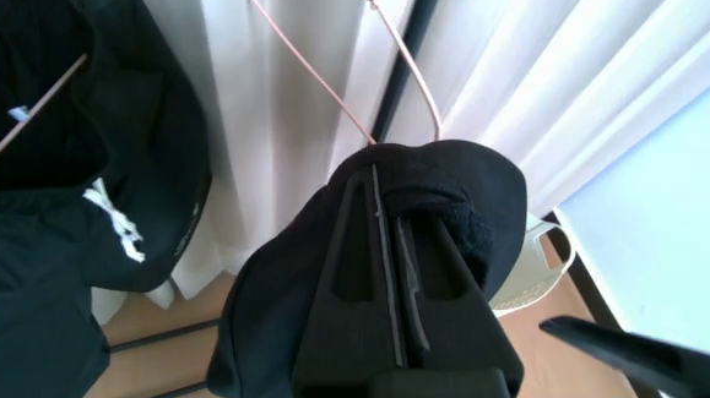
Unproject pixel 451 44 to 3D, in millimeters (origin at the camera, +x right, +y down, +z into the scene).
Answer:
(159, -255, 656)

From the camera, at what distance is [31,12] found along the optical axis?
0.35 meters

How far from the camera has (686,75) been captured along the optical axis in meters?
0.84

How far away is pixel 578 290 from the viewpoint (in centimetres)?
145.1

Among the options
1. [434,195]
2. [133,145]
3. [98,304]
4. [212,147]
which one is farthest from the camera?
[98,304]

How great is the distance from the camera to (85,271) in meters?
0.47

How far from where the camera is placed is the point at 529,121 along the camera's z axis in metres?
0.91

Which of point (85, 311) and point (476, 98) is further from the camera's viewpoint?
point (476, 98)

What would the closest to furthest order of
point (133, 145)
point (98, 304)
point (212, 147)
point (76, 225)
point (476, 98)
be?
point (76, 225) < point (133, 145) < point (212, 147) < point (476, 98) < point (98, 304)

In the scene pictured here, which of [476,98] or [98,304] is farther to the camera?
[98,304]

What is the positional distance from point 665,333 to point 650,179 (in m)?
0.47

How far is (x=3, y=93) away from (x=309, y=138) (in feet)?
1.54

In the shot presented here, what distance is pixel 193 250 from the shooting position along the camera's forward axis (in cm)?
101.2

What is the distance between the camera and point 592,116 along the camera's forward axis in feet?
3.02

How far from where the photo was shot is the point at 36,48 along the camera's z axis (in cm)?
36.3

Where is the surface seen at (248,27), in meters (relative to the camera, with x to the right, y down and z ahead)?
(-0.145, -0.234, 0.539)

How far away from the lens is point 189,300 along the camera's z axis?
4.033 ft

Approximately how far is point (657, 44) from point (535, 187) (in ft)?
1.69

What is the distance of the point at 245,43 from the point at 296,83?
138 mm

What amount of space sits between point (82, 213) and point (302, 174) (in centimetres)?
50.4

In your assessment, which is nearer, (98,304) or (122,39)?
(122,39)

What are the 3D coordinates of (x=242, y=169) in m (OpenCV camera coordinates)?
(-0.212, -0.056, 0.748)

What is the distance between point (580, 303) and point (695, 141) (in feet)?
2.35
